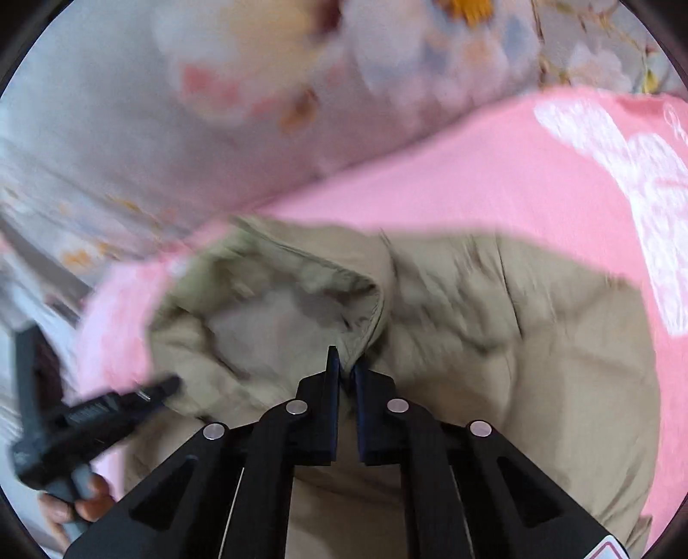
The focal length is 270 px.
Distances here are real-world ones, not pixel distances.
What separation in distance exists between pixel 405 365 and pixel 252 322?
0.432 ft

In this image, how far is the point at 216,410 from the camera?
0.169 meters

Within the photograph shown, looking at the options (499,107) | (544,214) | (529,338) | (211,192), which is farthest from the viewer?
(211,192)

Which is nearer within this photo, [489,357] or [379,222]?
[489,357]

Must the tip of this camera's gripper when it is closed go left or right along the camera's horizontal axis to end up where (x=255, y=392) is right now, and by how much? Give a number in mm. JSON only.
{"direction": "left", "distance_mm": 67}

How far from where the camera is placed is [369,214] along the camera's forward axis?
232 mm

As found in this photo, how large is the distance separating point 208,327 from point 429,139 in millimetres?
307

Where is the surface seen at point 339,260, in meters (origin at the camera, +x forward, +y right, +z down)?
(0.113, -0.003, -0.012)

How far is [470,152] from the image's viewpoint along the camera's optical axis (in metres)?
0.216

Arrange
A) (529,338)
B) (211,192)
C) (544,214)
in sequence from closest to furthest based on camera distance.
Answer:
1. (529,338)
2. (544,214)
3. (211,192)

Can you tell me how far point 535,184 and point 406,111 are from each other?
0.474ft

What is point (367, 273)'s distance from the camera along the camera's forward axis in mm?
110

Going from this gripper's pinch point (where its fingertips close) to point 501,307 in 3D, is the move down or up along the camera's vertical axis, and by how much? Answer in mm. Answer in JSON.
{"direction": "up", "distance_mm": 28}

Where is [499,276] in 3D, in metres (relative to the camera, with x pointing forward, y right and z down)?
(0.111, 0.073, -0.006)

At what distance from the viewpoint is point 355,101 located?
0.202 meters

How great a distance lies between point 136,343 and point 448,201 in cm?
46.6

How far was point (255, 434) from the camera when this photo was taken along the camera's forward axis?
6.3 centimetres

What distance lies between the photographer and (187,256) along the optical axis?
37.5cm

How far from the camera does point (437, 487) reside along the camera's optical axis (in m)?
0.045

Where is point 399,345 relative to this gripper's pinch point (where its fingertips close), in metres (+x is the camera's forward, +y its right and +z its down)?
(0.001, 0.026, -0.008)

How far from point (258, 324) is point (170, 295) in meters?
0.088

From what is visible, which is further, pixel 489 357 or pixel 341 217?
pixel 341 217

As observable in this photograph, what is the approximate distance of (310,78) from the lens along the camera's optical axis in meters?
0.170

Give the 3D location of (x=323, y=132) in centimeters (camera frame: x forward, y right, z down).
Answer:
(23.3, -2.3, -15.6)

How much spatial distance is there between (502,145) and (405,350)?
0.221 meters

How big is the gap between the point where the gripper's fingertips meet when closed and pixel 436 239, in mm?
78
